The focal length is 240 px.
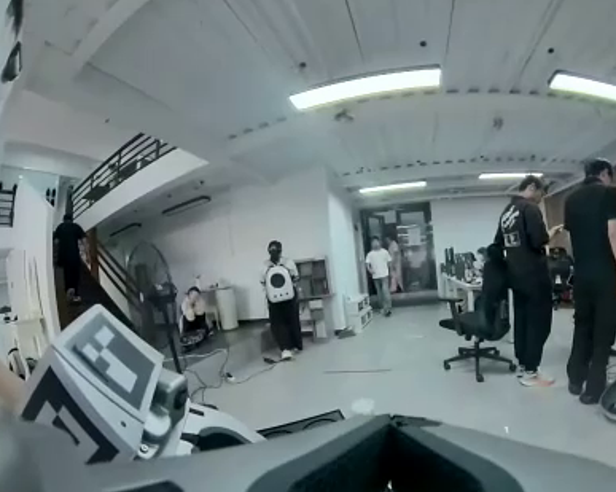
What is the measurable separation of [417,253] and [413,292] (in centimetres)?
84.7

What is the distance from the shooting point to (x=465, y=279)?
248.8 cm

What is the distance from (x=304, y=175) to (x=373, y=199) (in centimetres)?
173.3

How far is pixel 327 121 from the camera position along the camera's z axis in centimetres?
282.9

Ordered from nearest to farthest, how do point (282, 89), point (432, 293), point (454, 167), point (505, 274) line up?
1. point (505, 274)
2. point (282, 89)
3. point (454, 167)
4. point (432, 293)

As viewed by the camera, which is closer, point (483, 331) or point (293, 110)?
point (483, 331)

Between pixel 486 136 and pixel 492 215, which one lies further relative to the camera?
pixel 492 215

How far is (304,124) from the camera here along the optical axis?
2914mm

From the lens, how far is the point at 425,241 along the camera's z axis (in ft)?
15.395

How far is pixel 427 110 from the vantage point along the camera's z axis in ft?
8.351

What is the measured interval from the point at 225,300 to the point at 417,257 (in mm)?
3915

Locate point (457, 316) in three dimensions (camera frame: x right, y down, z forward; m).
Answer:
(1.240, 0.571, 1.683)

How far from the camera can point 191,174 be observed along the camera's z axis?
3.697 meters

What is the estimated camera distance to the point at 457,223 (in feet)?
14.883

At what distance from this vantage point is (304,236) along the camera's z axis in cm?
419.7

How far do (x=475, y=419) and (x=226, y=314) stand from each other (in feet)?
13.937

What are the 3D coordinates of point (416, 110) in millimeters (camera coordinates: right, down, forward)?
(1177, -1698, 2601)

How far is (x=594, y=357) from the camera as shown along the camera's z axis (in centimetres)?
67.7

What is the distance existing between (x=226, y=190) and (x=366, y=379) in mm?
4385

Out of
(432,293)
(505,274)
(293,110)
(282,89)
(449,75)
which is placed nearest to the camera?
(505,274)

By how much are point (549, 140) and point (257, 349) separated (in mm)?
5654

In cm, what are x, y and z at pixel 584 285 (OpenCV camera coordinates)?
(170.6, 16.4, 84.2)
